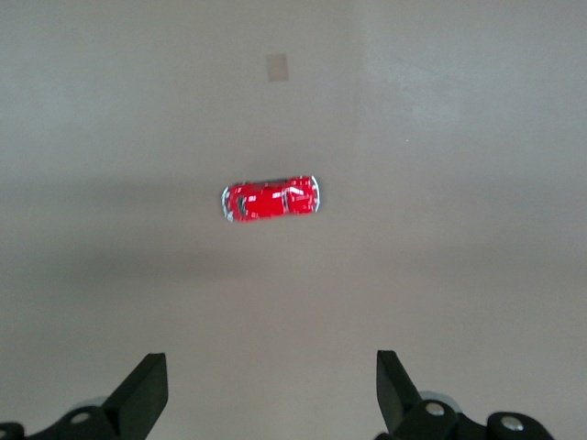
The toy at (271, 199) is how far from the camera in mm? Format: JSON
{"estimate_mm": 420}

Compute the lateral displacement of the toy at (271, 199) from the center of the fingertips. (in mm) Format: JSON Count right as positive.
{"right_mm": -19}

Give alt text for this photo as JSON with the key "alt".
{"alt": "A small red toy car on a plain grayish-beige surface, with two black gripper fingers at the bottom edge"}

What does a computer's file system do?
It organizes how files are stored on and retrieved from a drive.

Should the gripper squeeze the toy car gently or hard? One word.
Gently

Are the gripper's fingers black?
Yes, the gripper's fingers are black.

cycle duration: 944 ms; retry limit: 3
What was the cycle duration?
944 ms

